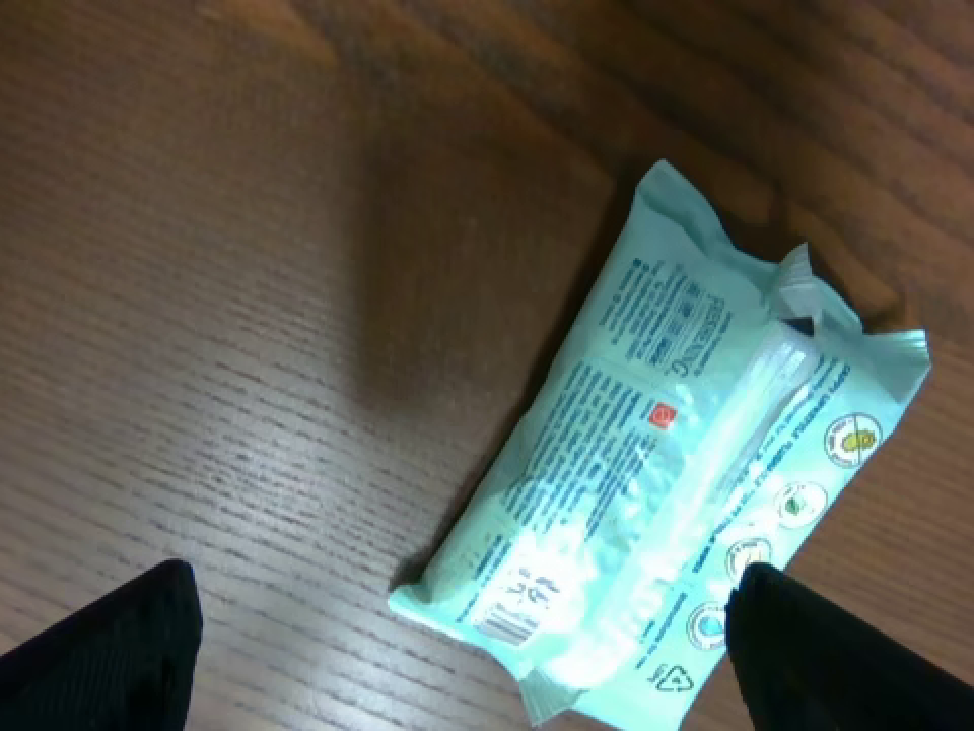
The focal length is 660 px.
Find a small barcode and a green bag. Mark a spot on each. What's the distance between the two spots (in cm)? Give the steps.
Small barcode: at (506, 626), depth: about 16.4 cm
Green bag: at (723, 399), depth: about 14.8 cm
Gap in the image plane: about 7.5 cm
Depth gap = 16.4 - 14.8 = 1.6 cm
Straight-line distance = sqrt(gap in the image plane^2 + depth gap^2) = sqrt(7.5^2 + 1.6^2) = 7.7 cm
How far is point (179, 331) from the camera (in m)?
0.17
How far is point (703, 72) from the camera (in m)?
0.16
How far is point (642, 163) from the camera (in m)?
0.16
